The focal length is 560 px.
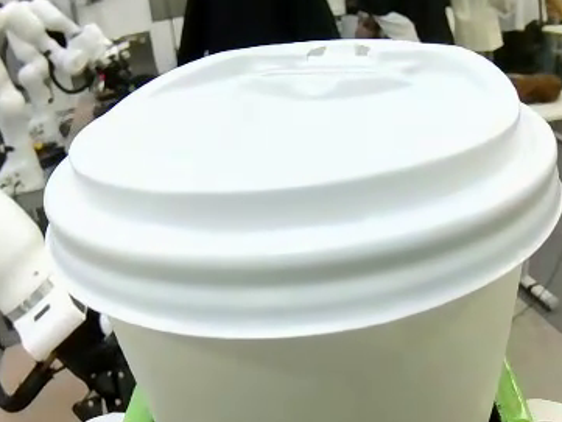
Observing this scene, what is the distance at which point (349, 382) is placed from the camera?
0.072 meters

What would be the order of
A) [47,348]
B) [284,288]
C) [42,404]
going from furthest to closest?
[42,404]
[47,348]
[284,288]

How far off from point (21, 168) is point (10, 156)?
6.9 cm

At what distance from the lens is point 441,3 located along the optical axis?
2873mm

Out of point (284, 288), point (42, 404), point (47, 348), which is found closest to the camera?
point (284, 288)

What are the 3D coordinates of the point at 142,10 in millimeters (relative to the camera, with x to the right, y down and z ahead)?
(-1542, -2223, 5889)

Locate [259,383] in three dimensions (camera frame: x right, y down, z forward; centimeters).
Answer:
(-0.3, 2.3, 7.2)

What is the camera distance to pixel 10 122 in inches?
78.57

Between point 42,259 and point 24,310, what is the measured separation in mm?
54

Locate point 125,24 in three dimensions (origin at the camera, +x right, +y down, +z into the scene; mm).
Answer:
(-1728, -2064, 5882)

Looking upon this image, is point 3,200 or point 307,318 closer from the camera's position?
point 307,318

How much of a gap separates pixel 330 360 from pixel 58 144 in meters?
2.787

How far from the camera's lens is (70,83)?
6.966ft

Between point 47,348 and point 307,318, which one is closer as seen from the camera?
point 307,318

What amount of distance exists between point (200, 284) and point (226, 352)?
1.1 cm

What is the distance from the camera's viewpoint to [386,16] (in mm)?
2846

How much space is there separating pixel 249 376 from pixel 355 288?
20 mm

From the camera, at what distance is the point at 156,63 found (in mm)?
5793

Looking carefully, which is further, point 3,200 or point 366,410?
point 3,200

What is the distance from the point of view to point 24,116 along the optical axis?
2024mm

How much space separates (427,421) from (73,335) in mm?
496

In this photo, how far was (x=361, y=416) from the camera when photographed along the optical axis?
7.6 centimetres

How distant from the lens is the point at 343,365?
0.070 m
